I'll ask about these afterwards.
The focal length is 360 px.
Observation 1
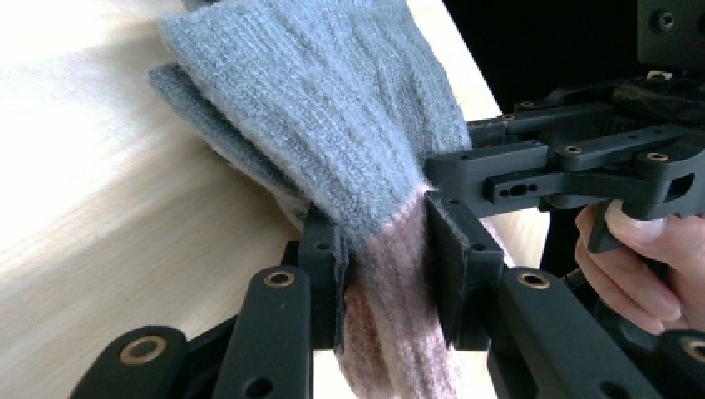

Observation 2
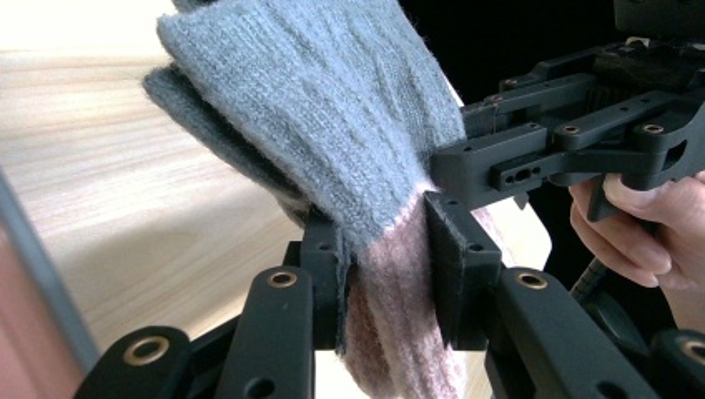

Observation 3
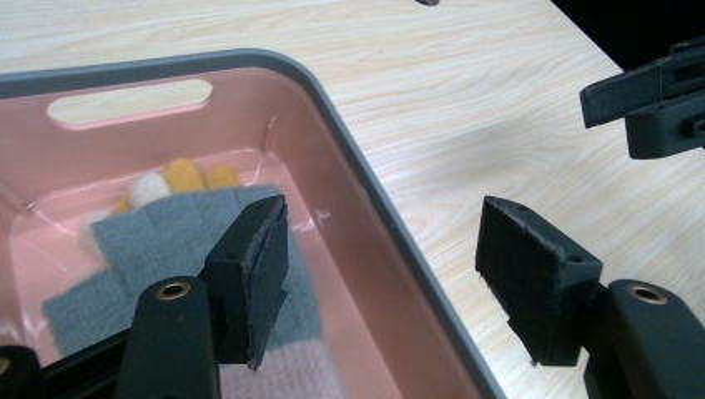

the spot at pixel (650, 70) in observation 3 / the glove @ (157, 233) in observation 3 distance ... 27 centimetres
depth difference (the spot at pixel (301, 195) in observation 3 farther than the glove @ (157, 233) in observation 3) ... 9 centimetres
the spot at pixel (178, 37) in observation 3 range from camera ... 33 centimetres
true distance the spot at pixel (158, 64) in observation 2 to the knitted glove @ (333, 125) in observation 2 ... 21 centimetres
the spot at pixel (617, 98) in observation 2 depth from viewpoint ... 15 centimetres
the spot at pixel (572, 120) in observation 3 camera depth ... 43 centimetres
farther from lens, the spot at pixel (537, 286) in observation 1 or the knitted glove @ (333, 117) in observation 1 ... the knitted glove @ (333, 117) in observation 1
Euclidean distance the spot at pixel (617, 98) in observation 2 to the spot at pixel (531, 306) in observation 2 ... 13 centimetres
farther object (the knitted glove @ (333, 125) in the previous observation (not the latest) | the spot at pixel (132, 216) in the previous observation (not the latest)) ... the spot at pixel (132, 216) in the previous observation (not the latest)
